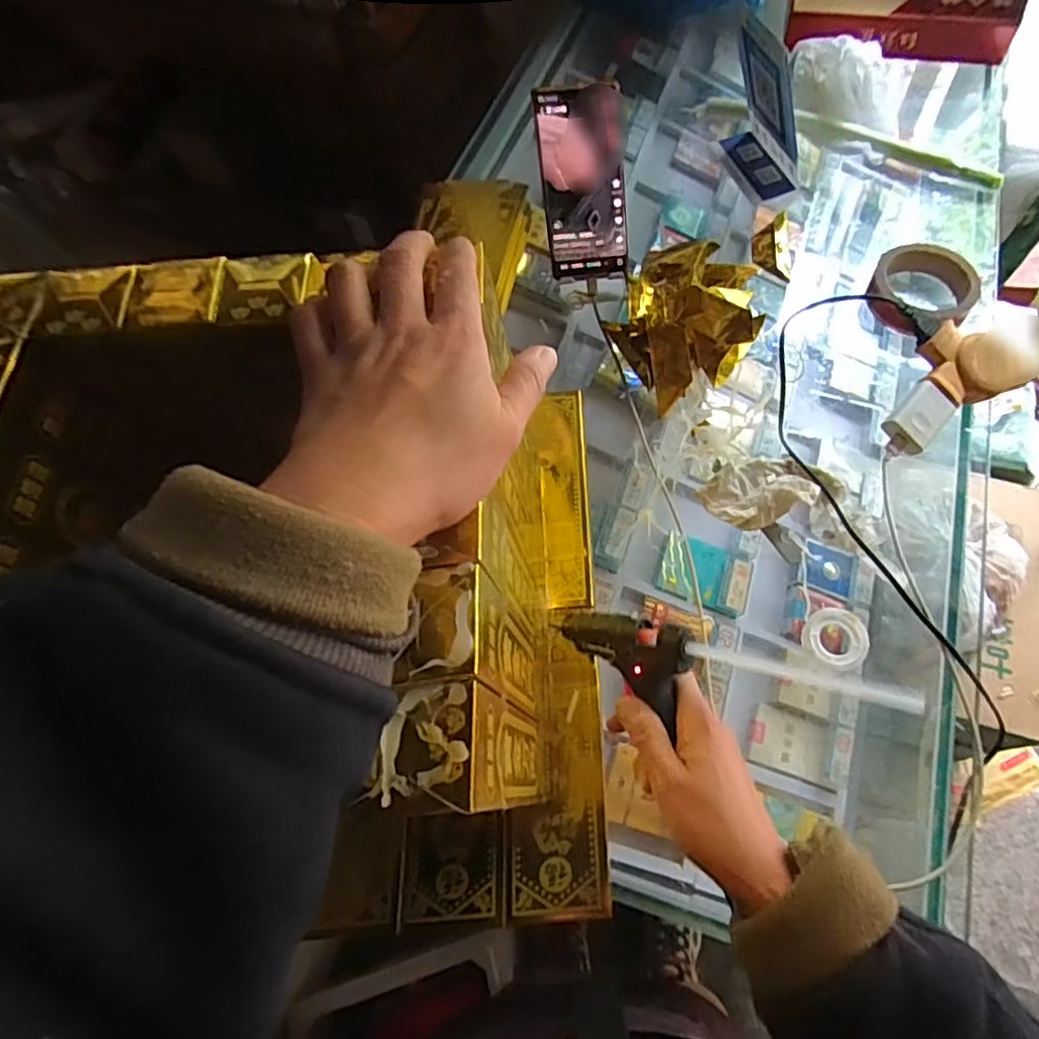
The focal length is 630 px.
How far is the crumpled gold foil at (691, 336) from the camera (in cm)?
60.5
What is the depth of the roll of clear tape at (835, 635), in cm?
48.7
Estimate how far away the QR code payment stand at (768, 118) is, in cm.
67.7
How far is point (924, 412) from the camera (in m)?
0.537
